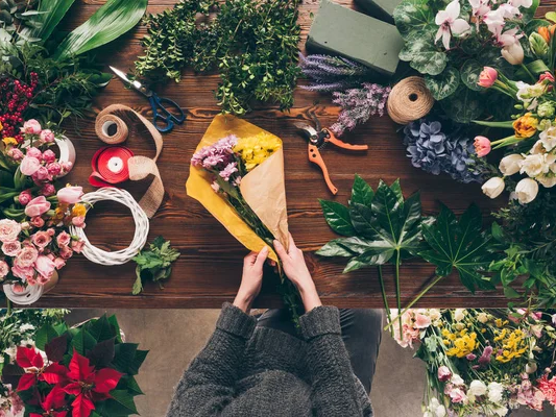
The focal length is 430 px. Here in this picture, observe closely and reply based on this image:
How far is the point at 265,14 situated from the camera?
56.0 inches

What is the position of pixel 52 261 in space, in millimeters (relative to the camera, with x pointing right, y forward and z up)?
(-653, 1247, -153)

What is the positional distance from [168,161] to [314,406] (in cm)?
96

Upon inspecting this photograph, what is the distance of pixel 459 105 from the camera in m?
1.36

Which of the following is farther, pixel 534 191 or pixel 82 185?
pixel 82 185

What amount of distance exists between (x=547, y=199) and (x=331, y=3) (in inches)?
35.7

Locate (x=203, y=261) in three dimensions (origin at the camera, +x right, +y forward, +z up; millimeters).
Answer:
(-262, 1518, -187)

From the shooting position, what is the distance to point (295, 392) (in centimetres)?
138

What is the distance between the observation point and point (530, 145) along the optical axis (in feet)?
3.91

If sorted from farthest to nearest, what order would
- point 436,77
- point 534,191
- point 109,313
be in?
point 109,313 → point 436,77 → point 534,191

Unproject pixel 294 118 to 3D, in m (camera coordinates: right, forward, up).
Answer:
(0.06, 1.51, 0.32)

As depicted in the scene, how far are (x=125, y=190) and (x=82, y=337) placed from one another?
51 cm

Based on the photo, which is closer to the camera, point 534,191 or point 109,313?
point 534,191

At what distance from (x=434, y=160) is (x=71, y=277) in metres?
1.32

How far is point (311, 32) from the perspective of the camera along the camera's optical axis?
1.42 metres

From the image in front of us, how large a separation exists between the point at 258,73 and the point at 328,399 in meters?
1.07

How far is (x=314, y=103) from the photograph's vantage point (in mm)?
1512

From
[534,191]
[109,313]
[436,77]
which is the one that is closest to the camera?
[534,191]

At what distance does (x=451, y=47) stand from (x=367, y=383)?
1356 millimetres

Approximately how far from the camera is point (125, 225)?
5.02 ft

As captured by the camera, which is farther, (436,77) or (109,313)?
(109,313)

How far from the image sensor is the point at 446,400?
164cm

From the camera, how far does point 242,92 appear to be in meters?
1.44
